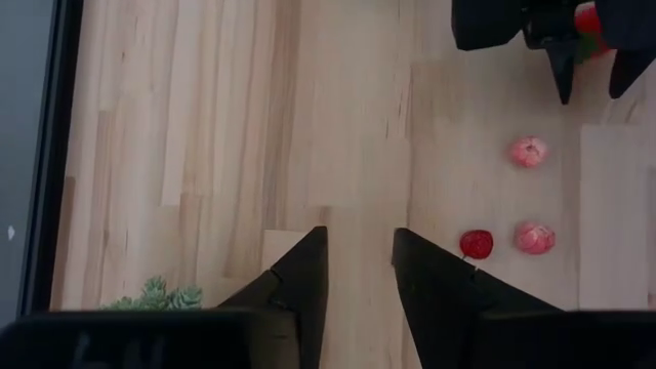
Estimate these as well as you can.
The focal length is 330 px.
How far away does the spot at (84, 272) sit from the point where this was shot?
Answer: The depth is 363 millimetres.
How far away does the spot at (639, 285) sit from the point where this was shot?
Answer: The depth is 257 millimetres.
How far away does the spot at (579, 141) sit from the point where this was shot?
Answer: The depth is 275 millimetres.
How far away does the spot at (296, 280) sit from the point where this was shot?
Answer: The depth is 69 millimetres.
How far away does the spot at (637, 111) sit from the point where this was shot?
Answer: The depth is 268 millimetres.
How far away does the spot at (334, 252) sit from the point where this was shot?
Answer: The depth is 308 millimetres.
